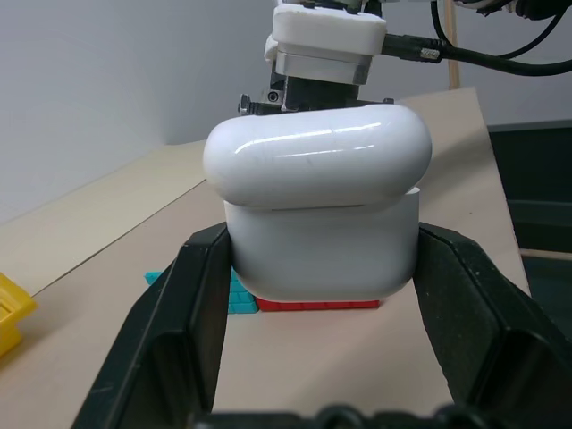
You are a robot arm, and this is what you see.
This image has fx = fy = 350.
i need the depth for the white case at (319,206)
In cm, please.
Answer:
about 7.9 cm
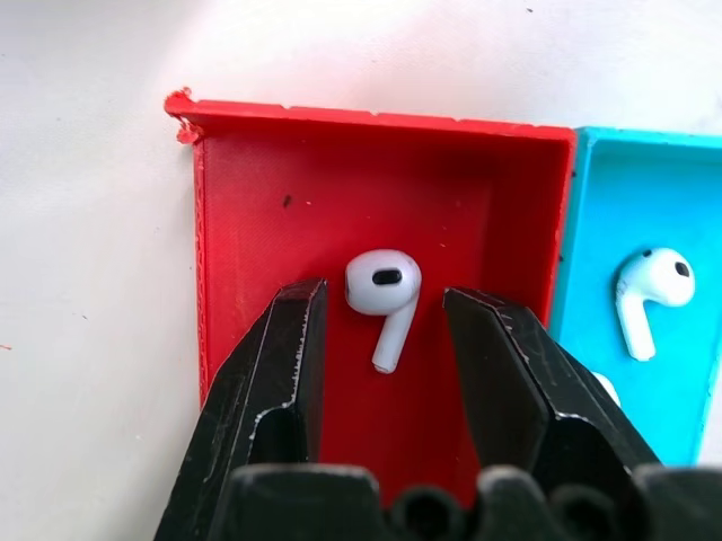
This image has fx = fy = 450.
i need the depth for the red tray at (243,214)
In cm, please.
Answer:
about 10.3 cm
